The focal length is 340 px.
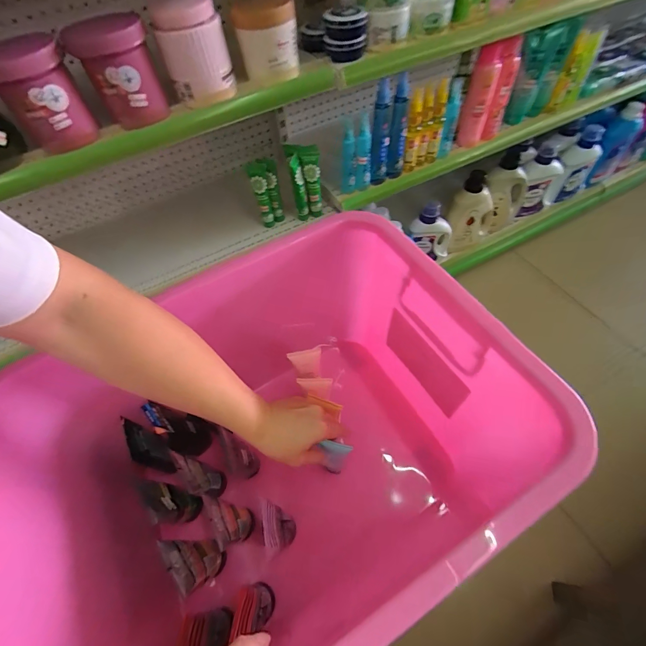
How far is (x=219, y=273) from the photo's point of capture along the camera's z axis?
17.00 inches

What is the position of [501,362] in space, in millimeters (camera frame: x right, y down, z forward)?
(193, 43, 362)

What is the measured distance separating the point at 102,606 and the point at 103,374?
28.9cm

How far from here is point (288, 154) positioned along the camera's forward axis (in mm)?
761

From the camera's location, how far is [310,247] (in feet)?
1.764

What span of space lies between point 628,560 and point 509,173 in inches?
41.96

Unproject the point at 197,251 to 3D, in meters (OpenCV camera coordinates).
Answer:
(-0.393, -0.225, 1.056)

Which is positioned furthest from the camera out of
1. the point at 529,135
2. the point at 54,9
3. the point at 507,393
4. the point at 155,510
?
the point at 529,135

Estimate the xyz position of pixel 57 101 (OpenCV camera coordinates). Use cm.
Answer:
(-36.1, -30.1, 45.6)

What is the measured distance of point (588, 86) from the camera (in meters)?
0.952

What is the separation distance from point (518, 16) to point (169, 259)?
101.8cm

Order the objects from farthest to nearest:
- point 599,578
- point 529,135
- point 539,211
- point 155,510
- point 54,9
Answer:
1. point 539,211
2. point 529,135
3. point 599,578
4. point 54,9
5. point 155,510

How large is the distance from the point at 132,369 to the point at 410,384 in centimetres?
45.9

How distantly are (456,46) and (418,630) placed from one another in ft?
4.417

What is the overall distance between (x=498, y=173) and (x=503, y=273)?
1.539ft

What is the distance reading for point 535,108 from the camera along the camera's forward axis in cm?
90.7

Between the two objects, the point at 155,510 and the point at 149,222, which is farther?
the point at 149,222

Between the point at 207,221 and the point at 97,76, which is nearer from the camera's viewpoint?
the point at 97,76

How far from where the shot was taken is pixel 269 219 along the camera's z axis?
2.728ft

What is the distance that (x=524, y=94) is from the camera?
0.879 meters

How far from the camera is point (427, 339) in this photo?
473mm

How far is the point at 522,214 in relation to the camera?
4.033 feet

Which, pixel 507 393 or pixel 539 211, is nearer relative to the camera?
pixel 507 393
